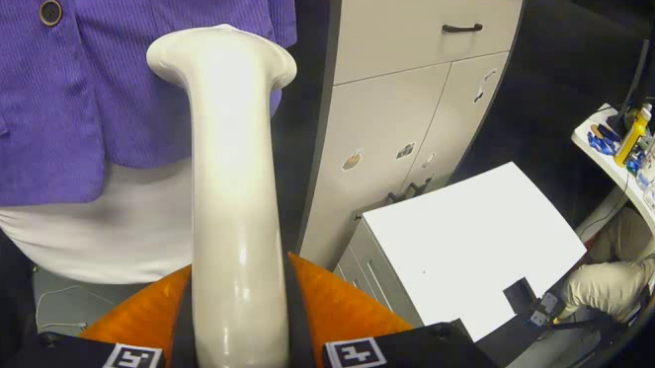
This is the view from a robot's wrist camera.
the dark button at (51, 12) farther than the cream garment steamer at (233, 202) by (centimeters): 2.8
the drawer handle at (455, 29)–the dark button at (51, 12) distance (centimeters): 54.8
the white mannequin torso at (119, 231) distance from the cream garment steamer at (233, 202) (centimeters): 30.8
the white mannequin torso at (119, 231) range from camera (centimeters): 33.4
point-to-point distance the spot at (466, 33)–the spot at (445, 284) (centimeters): 55.1
